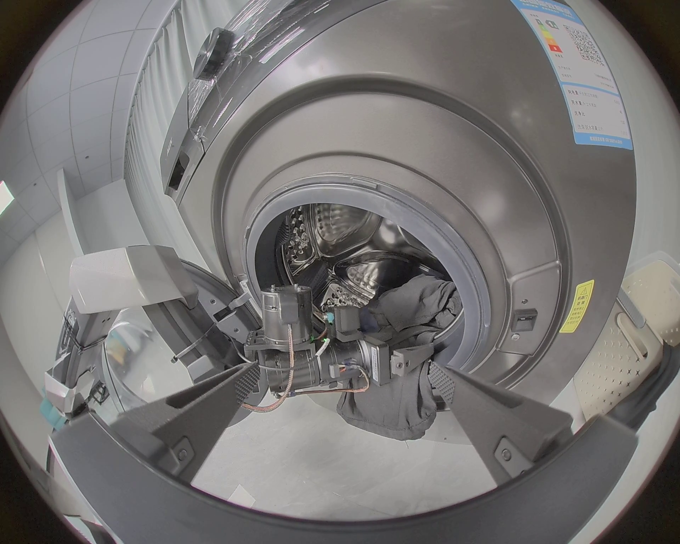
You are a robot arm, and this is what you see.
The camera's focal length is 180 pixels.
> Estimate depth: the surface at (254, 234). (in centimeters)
21.1 centimeters
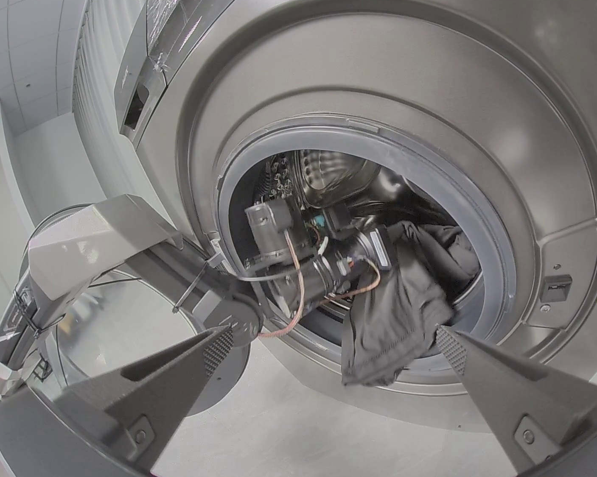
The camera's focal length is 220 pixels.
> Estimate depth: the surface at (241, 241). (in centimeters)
30.2 centimeters
